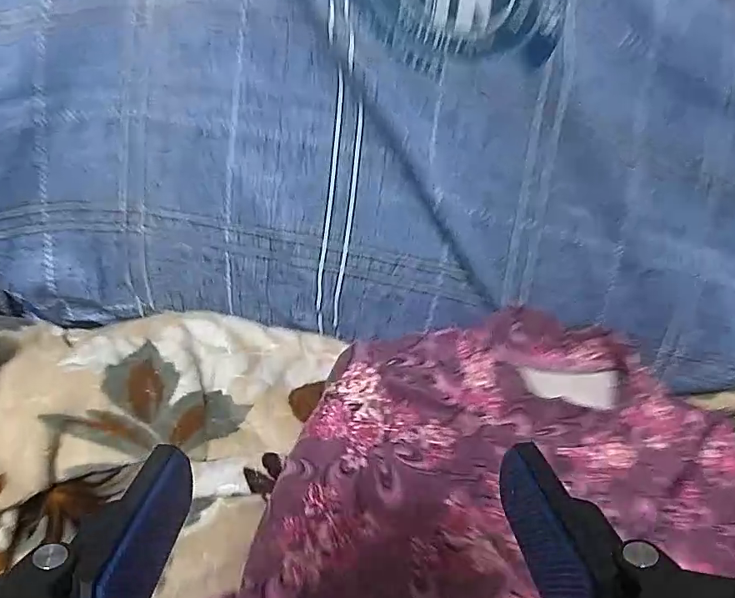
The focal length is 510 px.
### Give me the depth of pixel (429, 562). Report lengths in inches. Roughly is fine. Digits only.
10

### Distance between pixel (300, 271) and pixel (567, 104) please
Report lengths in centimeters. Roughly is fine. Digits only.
22

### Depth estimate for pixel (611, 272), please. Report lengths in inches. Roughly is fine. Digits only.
14

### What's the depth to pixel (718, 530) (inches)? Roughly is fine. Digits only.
11

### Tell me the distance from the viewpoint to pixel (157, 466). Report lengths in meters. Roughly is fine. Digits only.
0.10

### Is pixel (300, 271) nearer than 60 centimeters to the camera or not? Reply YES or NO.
YES

